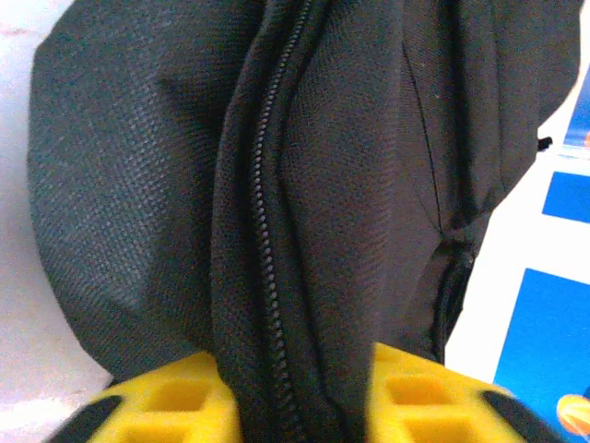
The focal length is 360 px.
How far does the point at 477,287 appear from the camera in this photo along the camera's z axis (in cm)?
74.2

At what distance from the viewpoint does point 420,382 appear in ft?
0.232

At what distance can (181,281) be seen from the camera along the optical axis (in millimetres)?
80

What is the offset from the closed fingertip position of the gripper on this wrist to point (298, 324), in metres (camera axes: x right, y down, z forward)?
(-0.001, -0.016, -0.026)

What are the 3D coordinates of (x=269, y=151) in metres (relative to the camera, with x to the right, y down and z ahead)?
(-0.005, -0.013, 0.070)

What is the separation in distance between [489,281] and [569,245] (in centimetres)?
15.7

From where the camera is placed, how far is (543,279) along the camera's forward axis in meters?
0.694

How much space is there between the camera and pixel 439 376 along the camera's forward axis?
0.229ft

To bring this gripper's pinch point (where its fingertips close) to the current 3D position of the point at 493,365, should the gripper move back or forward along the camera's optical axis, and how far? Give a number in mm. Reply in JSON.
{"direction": "forward", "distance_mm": 602}

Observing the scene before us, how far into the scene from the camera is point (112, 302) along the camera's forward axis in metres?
0.079

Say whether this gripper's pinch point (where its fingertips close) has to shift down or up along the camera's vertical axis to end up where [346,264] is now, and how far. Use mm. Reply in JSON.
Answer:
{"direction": "up", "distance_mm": 27}

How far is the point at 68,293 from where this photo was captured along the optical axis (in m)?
0.082

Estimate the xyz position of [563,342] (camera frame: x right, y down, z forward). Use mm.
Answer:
(490, 223, 656)

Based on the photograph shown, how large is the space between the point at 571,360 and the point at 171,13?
0.826 metres

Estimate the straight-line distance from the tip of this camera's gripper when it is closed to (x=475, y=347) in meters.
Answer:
0.750

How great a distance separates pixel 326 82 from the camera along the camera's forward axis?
0.072 meters

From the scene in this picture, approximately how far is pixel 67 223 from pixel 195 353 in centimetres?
4.0

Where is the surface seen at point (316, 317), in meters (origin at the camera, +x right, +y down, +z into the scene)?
(0.004, 0.018, 0.067)

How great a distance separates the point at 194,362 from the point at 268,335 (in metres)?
0.021

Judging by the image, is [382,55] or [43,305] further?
[43,305]

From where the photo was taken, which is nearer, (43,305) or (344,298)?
(344,298)

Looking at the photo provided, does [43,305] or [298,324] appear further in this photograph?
[43,305]

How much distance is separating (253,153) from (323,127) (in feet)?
0.047

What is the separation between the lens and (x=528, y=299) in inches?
27.41
